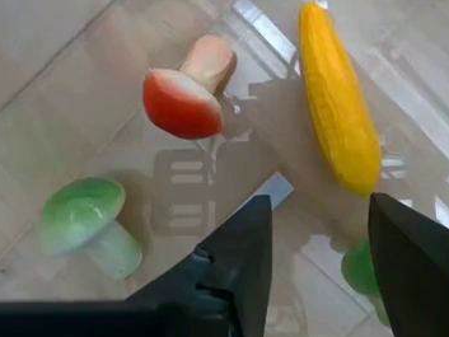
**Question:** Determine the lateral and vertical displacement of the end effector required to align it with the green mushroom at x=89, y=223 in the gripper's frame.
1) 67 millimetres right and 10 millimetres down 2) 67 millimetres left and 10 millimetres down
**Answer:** 2)

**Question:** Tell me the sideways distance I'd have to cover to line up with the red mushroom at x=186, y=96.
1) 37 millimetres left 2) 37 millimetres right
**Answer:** 1)

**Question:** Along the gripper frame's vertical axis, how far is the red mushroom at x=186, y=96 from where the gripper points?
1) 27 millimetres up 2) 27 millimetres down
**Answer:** 1)

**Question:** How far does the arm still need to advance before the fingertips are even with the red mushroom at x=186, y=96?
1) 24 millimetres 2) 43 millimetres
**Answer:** 1)

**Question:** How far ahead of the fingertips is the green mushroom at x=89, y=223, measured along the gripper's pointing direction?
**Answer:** 13 millimetres

